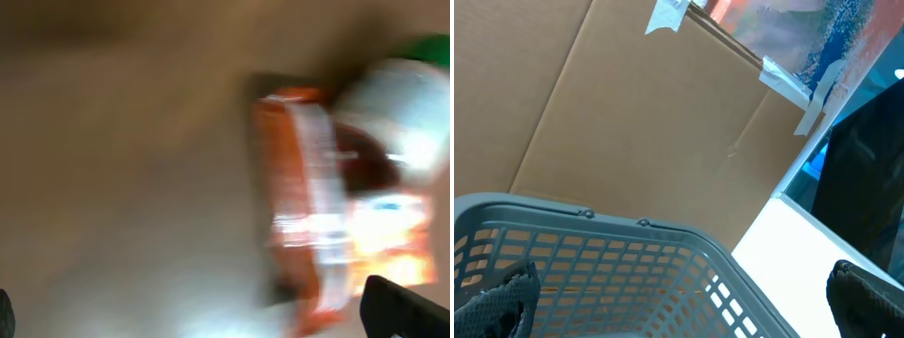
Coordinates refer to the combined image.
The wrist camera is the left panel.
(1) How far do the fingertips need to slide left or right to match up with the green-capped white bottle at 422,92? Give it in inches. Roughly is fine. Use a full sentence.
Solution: The left-right offset of the green-capped white bottle at 422,92 with respect to the end effector is 6 in right.
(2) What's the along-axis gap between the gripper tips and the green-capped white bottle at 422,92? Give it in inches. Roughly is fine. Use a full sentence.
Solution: Counting only the direction the gripper points, the green-capped white bottle at 422,92 is ahead of the jaw tips by 5 in.
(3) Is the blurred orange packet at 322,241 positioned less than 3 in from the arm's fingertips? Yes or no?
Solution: No.
